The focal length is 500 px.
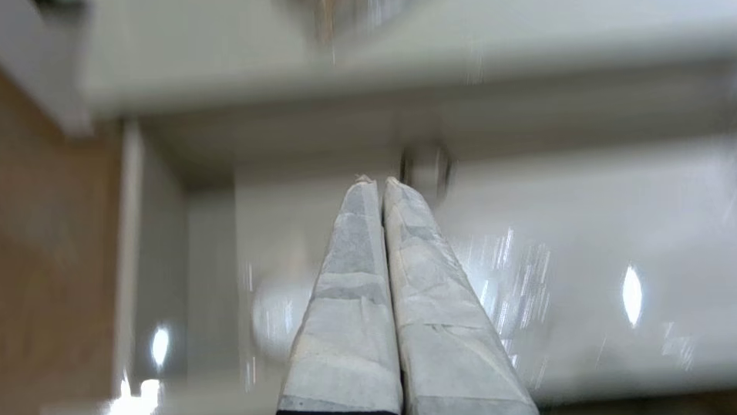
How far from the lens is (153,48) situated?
48.6 centimetres

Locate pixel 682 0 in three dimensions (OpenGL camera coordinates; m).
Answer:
(0.309, 0.203, -0.519)

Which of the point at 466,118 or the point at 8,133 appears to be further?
the point at 8,133

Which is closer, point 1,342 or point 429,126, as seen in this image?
point 429,126

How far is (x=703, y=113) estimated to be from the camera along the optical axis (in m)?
0.646

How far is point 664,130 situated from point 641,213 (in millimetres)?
117

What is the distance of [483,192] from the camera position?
669 millimetres

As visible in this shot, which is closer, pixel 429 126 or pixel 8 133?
pixel 429 126

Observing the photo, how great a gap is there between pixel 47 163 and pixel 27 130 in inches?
4.67

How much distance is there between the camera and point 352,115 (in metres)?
0.544

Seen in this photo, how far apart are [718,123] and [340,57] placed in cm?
51.9

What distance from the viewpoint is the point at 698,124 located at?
0.675 meters

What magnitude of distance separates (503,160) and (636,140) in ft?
0.584

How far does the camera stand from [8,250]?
1.054m

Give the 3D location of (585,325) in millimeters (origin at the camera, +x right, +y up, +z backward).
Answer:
(255, -140, -604)

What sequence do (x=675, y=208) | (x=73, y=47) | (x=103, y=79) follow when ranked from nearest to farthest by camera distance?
(x=103, y=79), (x=675, y=208), (x=73, y=47)

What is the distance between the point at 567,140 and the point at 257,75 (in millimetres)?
417

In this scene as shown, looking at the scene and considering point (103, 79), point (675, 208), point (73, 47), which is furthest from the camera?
point (73, 47)

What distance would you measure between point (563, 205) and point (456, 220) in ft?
0.458

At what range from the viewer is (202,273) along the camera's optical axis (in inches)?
24.21

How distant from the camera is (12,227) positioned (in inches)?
42.39

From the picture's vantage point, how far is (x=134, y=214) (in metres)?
0.472

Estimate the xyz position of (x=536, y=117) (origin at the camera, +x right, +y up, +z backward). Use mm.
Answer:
(195, 104, -601)
